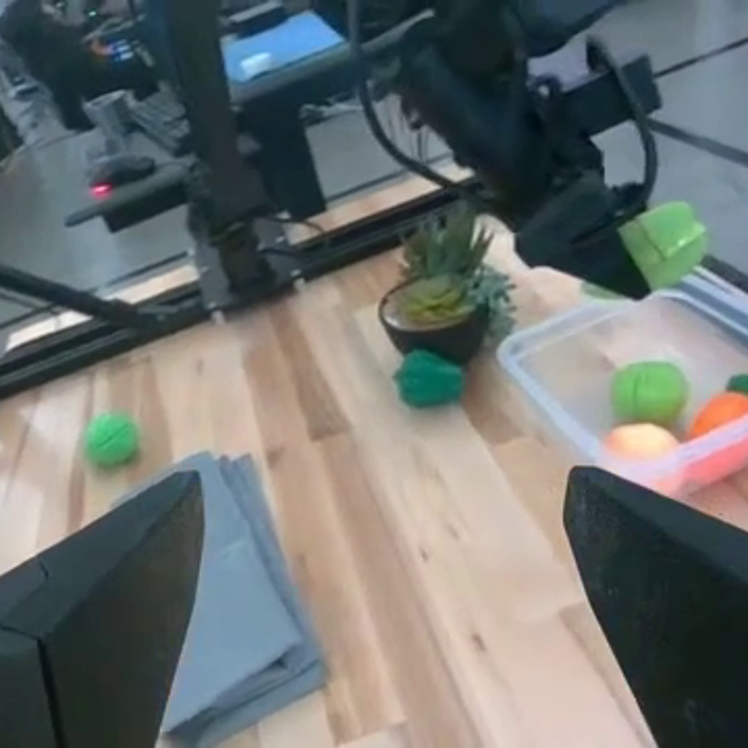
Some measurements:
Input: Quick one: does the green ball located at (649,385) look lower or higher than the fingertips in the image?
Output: Higher.
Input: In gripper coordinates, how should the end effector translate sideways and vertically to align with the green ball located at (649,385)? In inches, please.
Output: 8.8 in to the right and 4.8 in down.
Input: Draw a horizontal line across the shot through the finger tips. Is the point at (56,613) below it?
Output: Yes.
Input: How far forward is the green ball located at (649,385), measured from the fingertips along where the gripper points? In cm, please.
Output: 35.9 cm.
